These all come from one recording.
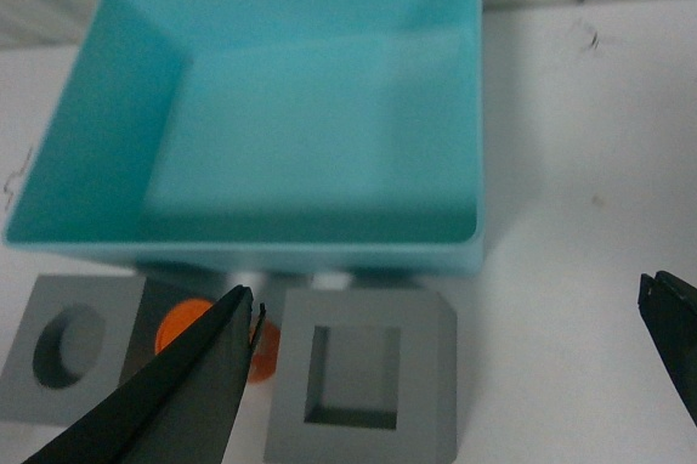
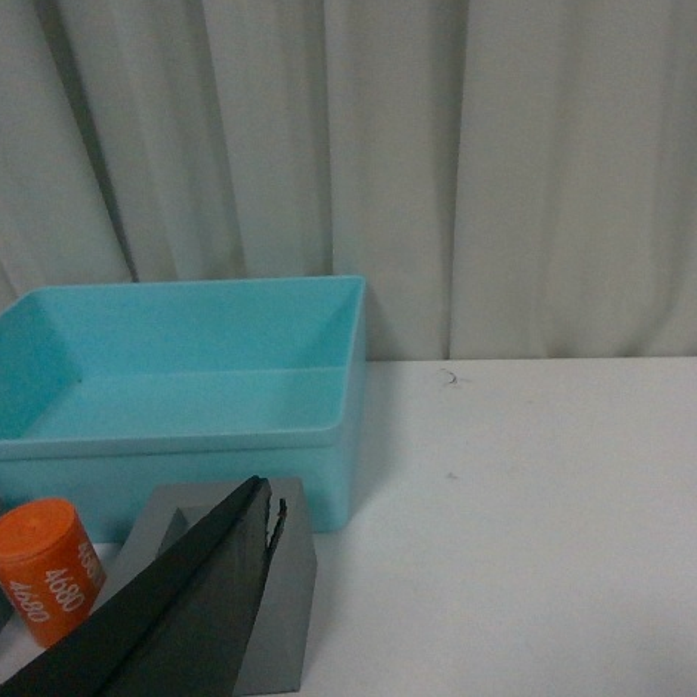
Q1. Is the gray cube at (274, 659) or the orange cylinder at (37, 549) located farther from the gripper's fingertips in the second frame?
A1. the orange cylinder

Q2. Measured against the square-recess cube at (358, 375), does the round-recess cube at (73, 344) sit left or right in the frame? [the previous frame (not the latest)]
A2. left

